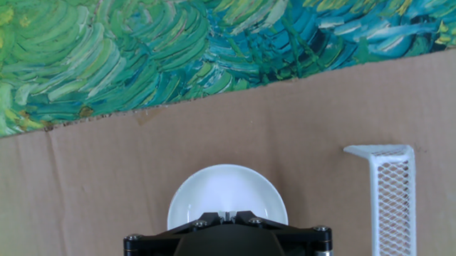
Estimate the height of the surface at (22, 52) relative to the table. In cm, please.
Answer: Roughly 0.0cm.
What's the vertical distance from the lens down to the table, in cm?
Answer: Roughly 29.4cm.
